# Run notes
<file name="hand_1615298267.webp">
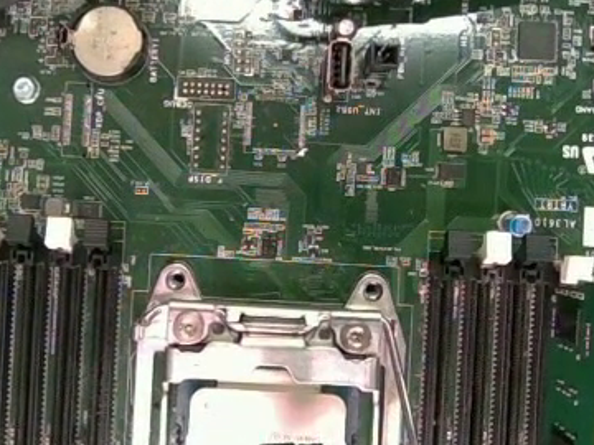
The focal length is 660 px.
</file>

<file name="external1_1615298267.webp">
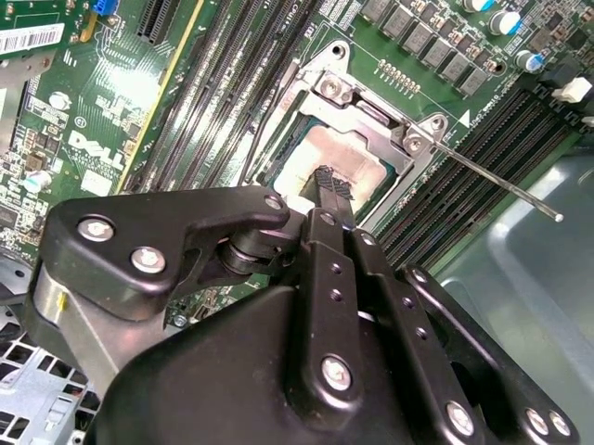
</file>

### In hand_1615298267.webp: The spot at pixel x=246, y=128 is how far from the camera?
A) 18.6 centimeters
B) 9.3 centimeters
A) 18.6 centimeters

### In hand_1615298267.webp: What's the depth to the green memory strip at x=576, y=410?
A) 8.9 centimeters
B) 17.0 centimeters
B) 17.0 centimeters

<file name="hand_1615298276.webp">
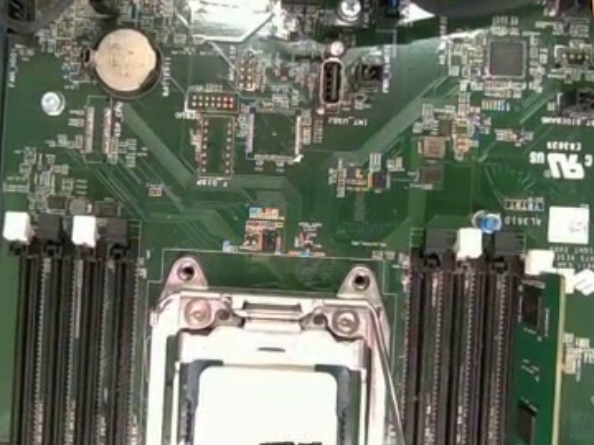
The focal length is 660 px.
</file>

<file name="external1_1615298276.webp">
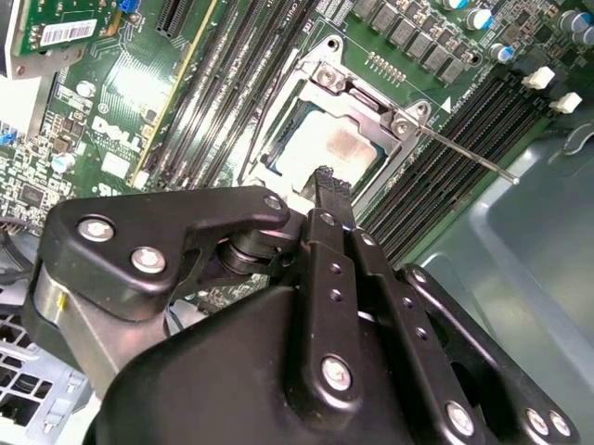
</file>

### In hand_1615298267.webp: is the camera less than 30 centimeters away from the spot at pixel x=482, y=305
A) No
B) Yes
B) Yes

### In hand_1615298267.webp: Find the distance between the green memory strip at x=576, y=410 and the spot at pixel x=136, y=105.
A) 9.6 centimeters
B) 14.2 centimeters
B) 14.2 centimeters

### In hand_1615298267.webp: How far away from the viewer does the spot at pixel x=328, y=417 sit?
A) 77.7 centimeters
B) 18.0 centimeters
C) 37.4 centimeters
B) 18.0 centimeters

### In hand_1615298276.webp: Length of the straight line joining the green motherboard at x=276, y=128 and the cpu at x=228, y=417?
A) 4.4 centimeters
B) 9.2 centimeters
B) 9.2 centimeters

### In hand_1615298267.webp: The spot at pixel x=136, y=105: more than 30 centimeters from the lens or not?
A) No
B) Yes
A) No

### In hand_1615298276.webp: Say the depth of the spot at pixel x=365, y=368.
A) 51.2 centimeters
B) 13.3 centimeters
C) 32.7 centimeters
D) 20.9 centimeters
D) 20.9 centimeters

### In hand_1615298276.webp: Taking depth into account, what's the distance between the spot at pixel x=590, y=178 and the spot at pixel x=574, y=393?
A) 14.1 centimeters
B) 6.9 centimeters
B) 6.9 centimeters

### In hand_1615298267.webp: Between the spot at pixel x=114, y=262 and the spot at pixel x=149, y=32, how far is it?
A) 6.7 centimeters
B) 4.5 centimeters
A) 6.7 centimeters

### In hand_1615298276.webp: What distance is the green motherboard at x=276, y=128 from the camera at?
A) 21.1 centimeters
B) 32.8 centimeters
A) 21.1 centimeters

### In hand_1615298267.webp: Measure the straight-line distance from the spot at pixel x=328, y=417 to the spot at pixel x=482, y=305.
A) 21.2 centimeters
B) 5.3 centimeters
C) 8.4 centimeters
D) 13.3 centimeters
B) 5.3 centimeters

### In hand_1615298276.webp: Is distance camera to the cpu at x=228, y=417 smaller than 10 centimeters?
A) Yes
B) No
B) No

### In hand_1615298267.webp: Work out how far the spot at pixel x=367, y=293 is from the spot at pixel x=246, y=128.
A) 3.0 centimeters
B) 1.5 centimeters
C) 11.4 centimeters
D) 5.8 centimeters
D) 5.8 centimeters

